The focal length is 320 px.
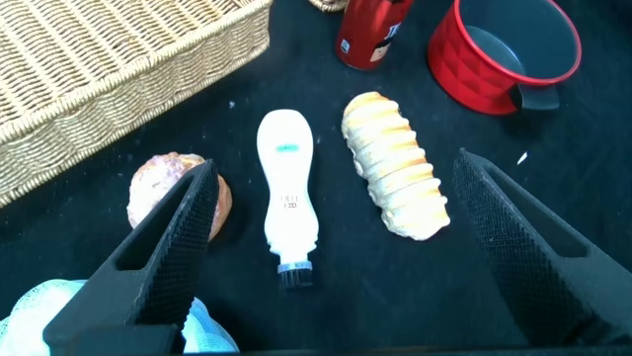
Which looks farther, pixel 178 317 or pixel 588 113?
pixel 588 113

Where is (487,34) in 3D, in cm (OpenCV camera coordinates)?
(23.2, -18.6, 41.3)

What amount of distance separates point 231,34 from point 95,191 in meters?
0.18

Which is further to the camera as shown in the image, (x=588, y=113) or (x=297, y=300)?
(x=588, y=113)

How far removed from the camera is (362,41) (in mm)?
323

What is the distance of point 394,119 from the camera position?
29.9 cm

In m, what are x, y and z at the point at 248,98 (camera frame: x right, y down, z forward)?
(-0.061, -0.078, 0.317)

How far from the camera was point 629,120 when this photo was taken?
40.7 centimetres

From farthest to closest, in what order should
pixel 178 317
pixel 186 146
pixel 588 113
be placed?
pixel 588 113
pixel 186 146
pixel 178 317

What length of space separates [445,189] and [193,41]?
26.7 centimetres

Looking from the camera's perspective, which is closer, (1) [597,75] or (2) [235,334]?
(2) [235,334]

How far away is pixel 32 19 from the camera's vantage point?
23.0 centimetres

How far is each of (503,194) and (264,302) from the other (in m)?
0.20

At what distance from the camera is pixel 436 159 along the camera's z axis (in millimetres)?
330

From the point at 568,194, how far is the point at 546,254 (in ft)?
1.16

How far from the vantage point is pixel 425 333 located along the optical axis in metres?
0.26

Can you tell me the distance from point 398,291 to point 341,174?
4.50 inches

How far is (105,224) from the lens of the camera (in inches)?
9.95

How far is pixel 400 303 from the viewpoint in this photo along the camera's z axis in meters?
0.27

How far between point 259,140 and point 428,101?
0.20m

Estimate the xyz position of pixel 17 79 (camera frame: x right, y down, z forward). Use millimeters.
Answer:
(-197, -65, 213)

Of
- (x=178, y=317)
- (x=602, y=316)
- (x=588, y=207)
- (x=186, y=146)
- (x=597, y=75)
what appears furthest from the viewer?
(x=597, y=75)

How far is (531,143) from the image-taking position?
362mm
